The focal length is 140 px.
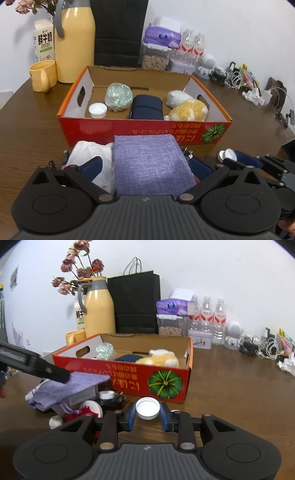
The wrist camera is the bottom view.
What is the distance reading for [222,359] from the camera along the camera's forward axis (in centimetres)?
43.1

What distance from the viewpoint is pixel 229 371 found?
353 millimetres

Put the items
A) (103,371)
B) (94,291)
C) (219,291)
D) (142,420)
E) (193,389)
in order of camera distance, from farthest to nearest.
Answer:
1. (219,291)
2. (94,291)
3. (193,389)
4. (103,371)
5. (142,420)

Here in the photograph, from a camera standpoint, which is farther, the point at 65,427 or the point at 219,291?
the point at 219,291

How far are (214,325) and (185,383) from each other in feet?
1.546

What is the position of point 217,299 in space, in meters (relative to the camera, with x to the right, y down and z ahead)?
(0.327, -0.347, 0.523)

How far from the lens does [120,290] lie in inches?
21.83

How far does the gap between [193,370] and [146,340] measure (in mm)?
178

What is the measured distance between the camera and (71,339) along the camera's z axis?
48.4 cm

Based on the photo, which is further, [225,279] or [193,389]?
[225,279]

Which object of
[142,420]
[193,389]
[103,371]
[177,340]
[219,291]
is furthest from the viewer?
[219,291]

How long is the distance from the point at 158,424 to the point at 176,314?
17.20 inches

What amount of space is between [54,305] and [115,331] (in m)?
0.766

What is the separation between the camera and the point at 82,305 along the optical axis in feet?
1.469

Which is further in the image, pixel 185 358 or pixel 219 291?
pixel 219 291

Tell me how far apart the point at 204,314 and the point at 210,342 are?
0.143 metres

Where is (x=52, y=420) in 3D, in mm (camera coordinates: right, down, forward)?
(-161, 80, 180)

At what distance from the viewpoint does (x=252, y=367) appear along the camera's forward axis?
1.226 feet

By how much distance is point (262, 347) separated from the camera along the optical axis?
0.473 meters

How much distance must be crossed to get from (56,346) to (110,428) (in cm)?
127.0

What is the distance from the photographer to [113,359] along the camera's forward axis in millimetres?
373

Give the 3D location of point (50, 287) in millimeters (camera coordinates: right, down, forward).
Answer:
(-828, -727, 763)

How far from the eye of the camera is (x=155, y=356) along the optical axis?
0.289 meters
